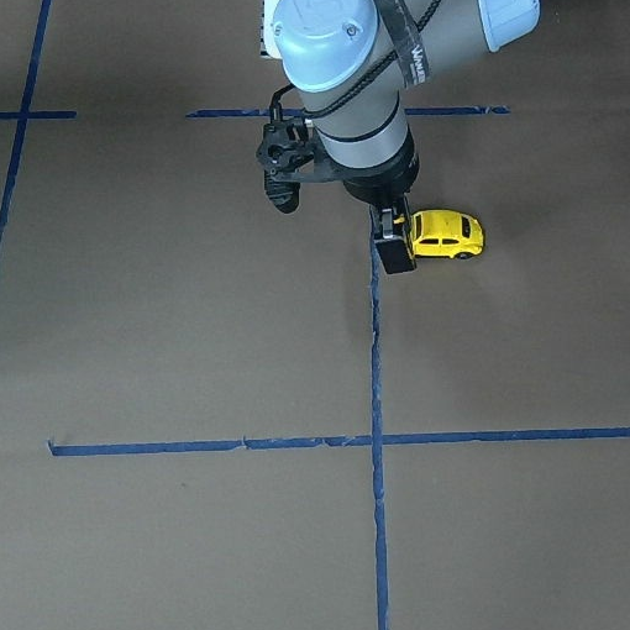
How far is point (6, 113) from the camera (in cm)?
97.1
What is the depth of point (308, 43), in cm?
59.6
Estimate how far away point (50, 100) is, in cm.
97.7
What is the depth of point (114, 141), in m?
0.964
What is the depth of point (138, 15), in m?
1.035
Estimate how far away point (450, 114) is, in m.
1.004
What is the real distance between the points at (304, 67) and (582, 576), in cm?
50.7
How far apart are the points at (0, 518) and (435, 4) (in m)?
0.597
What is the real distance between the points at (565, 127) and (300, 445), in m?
0.483
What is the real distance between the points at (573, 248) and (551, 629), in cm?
39.7
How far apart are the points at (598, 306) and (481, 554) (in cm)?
29.0
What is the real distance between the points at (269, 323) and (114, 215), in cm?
21.5
